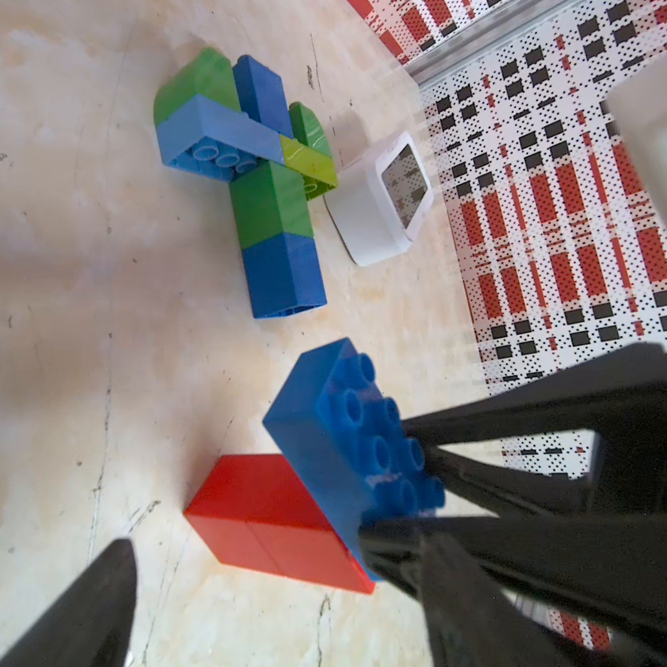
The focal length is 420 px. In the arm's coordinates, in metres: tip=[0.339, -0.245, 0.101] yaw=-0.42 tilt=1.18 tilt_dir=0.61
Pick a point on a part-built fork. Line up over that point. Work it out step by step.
Part-built fork: at (269, 201)
Spot straight below the gripper: (79, 551)
Error right in the picture ≈ 0.056 m
Error up in the picture ≈ 0.159 m
Picture right, in the arm's axes = (cos(yaw), sin(yaw)) = (cos(-0.42), sin(-0.42)) = (0.913, -0.408)
Picture up, in the arm's axes = (-sin(yaw), cos(yaw)) = (0.408, 0.913)
Move = error right · picture right + error up · picture up = 0.056 · (0.913, -0.408) + 0.159 · (0.408, 0.913) = (0.116, 0.122) m
Target = tip + move = (0.339, -0.245) + (0.116, 0.122) = (0.455, -0.123) m
Length of the move = √(0.116² + 0.122²) = 0.168 m
Lined up already (within 0.02 m)? 0.168 ≥ 0.02, so no
